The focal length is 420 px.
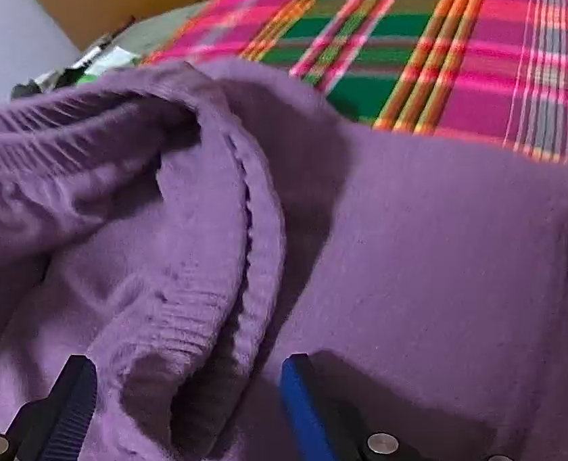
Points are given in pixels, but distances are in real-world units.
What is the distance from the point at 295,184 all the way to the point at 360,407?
8.7 cm

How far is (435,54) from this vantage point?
0.208m

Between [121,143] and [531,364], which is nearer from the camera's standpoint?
[531,364]

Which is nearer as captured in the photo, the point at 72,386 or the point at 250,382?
the point at 72,386

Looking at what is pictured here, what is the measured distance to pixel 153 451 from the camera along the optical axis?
111mm

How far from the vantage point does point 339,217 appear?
5.95 inches

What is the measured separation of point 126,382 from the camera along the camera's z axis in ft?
0.389

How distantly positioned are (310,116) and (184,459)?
14.1 centimetres

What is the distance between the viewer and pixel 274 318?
0.450 ft

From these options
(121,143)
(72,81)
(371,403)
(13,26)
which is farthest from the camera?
(13,26)

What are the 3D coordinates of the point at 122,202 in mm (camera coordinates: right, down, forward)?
(-71, -13, 176)

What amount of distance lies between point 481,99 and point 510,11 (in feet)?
0.313

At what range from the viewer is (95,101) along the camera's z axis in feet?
0.491

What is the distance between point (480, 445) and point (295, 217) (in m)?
0.101

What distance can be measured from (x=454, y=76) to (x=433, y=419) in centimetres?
16.3

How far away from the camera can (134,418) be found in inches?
4.44

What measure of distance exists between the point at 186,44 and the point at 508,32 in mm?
284

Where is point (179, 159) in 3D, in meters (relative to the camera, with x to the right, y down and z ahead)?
(-0.041, -0.029, 0.163)

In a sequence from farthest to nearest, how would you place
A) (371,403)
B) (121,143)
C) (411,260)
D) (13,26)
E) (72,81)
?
(13,26) → (72,81) → (121,143) → (411,260) → (371,403)

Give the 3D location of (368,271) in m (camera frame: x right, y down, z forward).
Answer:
(0.028, 0.013, 0.135)

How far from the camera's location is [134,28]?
0.945 metres

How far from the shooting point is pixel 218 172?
5.82 inches

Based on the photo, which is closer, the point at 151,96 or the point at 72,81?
the point at 151,96
